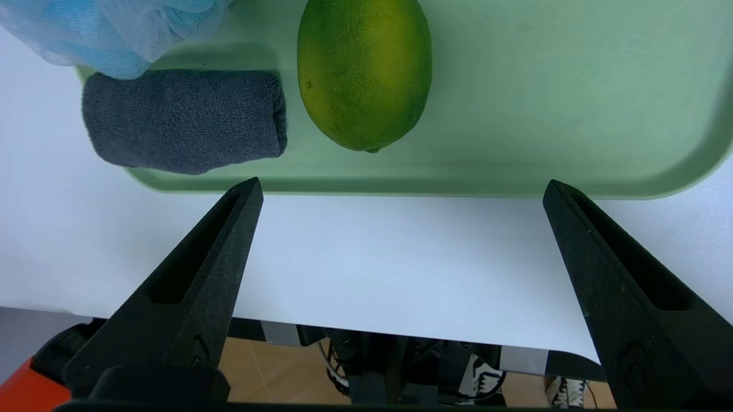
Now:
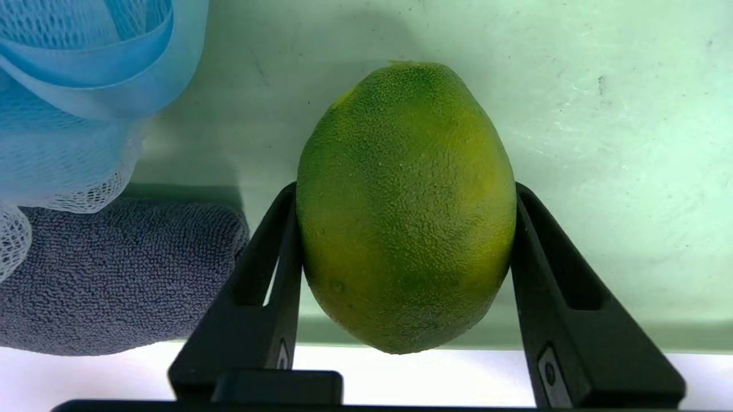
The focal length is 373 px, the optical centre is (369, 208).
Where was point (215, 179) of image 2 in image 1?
[266, 63]
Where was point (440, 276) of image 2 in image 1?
[380, 67]
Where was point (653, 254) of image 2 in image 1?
[573, 115]
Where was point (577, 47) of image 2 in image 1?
out of view
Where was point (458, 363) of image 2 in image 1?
[438, 224]
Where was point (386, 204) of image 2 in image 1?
[349, 24]
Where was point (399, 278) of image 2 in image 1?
[357, 70]
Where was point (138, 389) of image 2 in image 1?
hidden
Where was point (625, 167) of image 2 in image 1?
[539, 39]
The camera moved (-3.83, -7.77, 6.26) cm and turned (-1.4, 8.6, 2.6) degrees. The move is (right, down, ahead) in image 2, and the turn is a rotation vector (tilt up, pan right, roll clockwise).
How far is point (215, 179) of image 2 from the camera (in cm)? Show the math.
Match in image 1: (266, 63)
Lens distortion: small
Corrected for the turn = (266, 63) rotated by (1.4, -8.6, -2.6) degrees = (194, 50)
Disparity in y = 50 - 179 = -129 px
Pixels from centre = 50 - 208 = -158 px
Depth = (focal length × move down - pixels from centre × move ahead) / disparity = (373 × (-7.77) - (-158) × 6.26) / (-129) = (-2898.21 - (-989.08)) / (-129) = -1909.13 / (-129) = 14.8 cm
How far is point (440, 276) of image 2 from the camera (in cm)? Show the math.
Match in image 1: (380, 67)
Lens distortion: small
Corrected for the turn = (380, 67) rotated by (1.4, -8.6, -2.6) degrees = (317, 56)
Disparity in y = 56 - 276 = -220 px
Pixels from centre = 56 - 208 = -152 px
Depth = (focal length × move down - pixels from centre × move ahead) / disparity = (373 × (-7.77) - (-152) × 6.26) / (-220) = (-2898.21 - (-951.52)) / (-220) = -1946.69 / (-220) = 8.8 cm
